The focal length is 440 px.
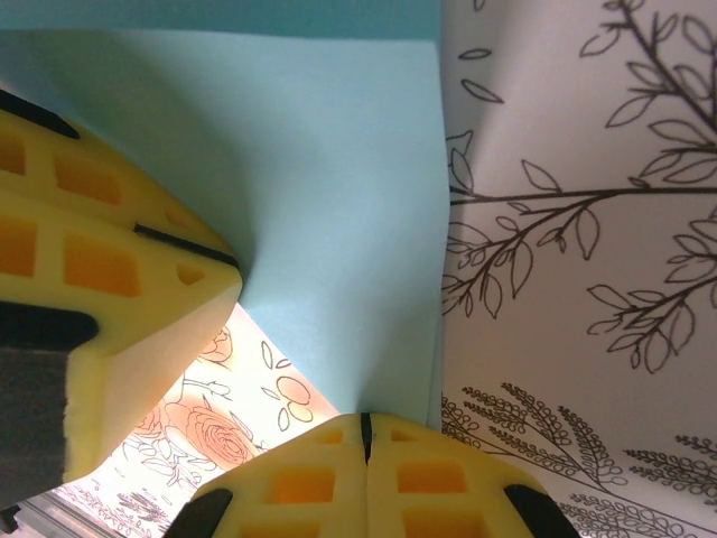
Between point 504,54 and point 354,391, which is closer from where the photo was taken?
point 504,54

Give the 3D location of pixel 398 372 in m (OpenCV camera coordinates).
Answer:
(0.007, 0.019, 0.082)

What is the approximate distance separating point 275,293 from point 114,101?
0.045m

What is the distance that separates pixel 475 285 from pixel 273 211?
3.6cm

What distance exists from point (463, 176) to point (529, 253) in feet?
0.048

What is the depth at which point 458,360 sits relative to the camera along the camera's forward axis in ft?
0.249

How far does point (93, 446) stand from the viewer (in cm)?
6.2

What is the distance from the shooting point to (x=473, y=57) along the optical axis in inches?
2.13

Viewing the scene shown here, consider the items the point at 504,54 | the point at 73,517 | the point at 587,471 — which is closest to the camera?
the point at 504,54

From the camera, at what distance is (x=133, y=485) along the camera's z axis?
17.3 cm

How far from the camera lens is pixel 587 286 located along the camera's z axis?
61 millimetres

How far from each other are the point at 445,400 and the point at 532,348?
2.1 cm

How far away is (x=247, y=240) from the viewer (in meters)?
0.082

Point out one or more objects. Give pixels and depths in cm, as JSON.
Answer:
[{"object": "counter", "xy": [583, 224], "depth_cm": 5.7}]

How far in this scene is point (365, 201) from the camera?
68mm

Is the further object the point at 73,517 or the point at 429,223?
the point at 73,517

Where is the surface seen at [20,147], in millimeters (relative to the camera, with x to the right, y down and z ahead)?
(-51, -18, 64)

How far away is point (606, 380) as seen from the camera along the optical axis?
2.59 inches
